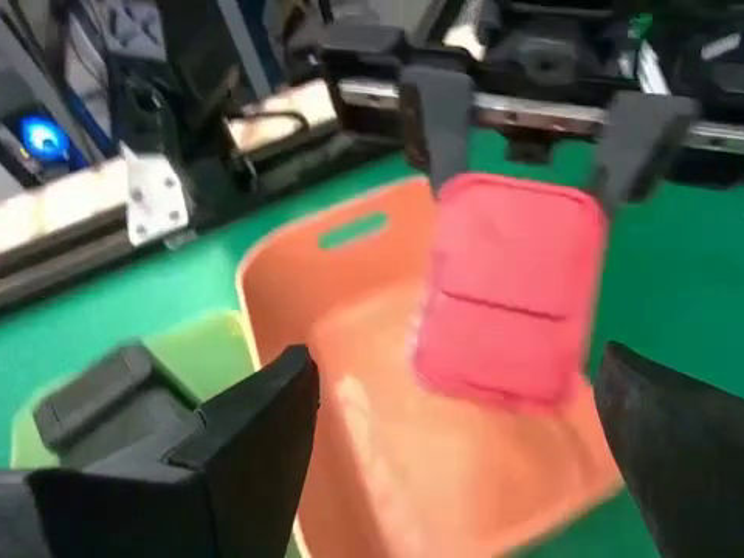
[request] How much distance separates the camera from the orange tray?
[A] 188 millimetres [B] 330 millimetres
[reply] [B] 330 millimetres
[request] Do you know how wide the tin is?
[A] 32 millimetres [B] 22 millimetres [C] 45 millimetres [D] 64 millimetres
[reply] [C] 45 millimetres
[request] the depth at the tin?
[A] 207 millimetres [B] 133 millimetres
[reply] [B] 133 millimetres
